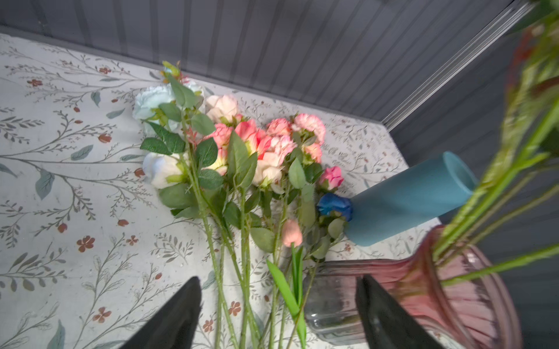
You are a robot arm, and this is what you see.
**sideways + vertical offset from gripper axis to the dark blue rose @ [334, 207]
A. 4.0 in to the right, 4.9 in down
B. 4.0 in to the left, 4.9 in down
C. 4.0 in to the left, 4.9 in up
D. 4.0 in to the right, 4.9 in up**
A. 4.0 in to the right, 4.9 in down

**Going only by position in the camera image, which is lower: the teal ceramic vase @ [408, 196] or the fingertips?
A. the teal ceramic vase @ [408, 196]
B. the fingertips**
B. the fingertips

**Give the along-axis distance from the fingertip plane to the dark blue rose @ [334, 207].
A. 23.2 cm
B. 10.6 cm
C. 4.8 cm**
A. 23.2 cm

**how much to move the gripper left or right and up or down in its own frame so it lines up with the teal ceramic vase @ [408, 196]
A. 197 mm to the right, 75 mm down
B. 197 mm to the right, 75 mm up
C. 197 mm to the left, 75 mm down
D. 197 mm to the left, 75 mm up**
A. 197 mm to the right, 75 mm down

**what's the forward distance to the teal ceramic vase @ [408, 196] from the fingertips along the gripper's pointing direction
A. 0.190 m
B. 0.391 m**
A. 0.190 m

